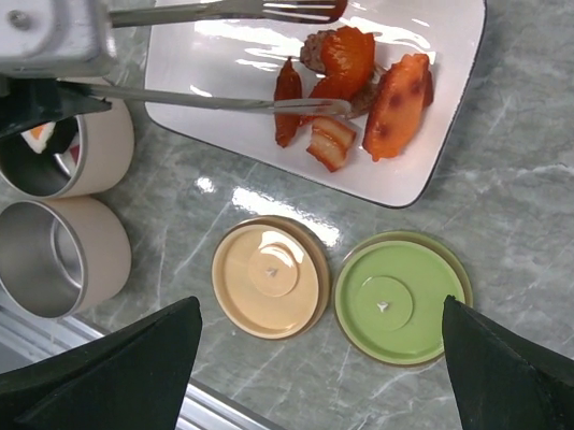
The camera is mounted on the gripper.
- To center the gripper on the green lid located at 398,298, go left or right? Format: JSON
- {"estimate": "right"}
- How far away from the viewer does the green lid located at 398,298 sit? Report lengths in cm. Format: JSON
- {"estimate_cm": 34.4}
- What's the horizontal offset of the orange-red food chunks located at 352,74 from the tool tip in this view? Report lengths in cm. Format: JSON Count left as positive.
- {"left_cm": -1.6}
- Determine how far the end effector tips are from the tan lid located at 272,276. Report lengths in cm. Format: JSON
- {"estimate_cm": 23.0}
